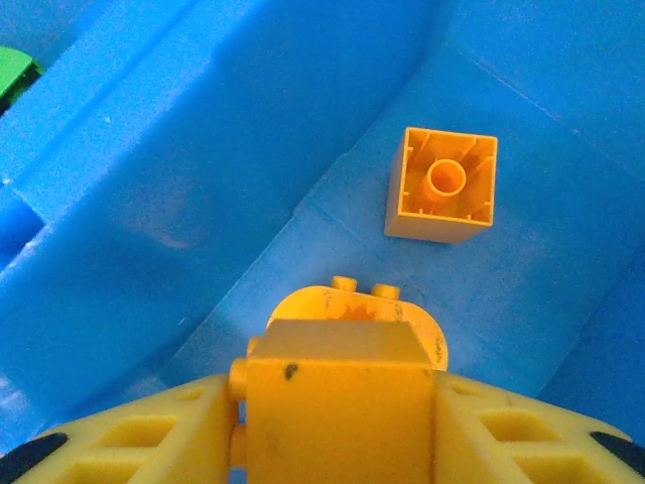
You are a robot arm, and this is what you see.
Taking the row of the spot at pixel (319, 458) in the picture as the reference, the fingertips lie above it.
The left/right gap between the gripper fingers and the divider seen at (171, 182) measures 3 cm to the left.
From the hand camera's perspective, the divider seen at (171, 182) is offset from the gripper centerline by 5 cm up.
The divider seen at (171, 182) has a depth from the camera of 9 cm.
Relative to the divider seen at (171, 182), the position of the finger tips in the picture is lower.
